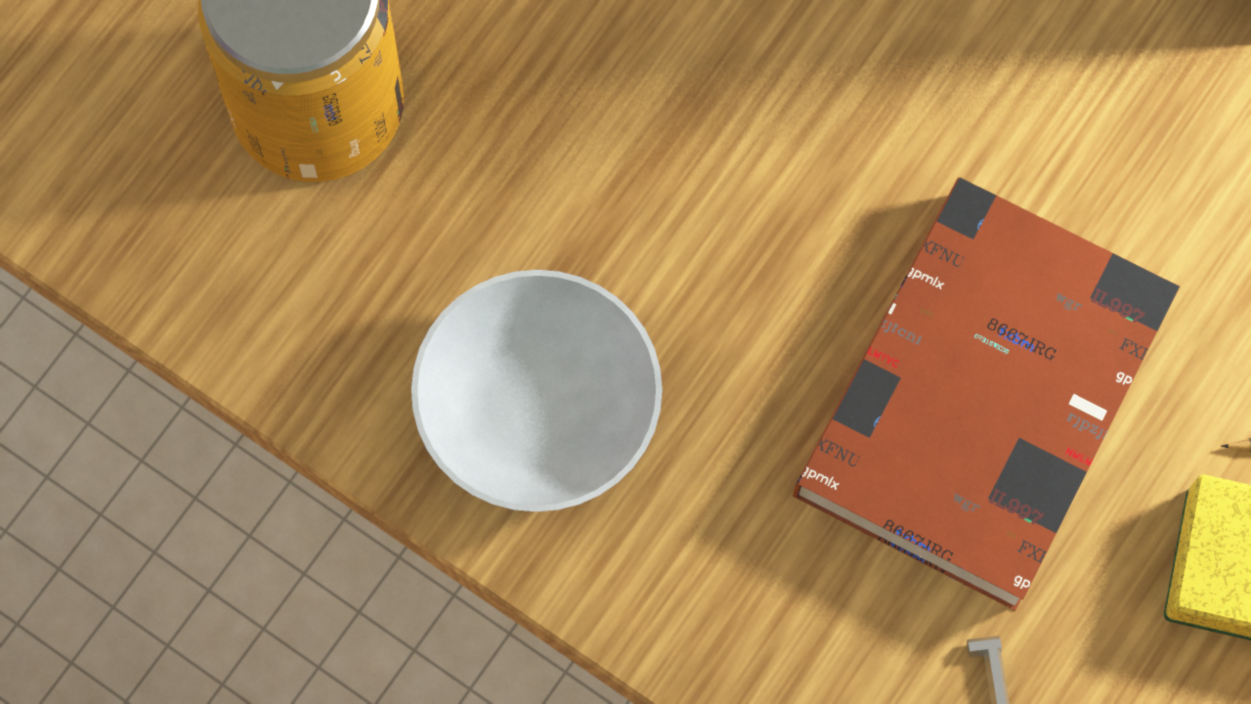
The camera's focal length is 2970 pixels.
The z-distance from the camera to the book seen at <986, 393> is 145 cm.
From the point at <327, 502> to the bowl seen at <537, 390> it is 66 cm.
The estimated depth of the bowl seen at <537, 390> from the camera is 147 cm.
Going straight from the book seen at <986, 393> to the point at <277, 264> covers 36 cm.
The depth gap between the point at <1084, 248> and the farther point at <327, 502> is 64 cm.
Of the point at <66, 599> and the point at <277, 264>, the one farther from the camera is the point at <66, 599>.
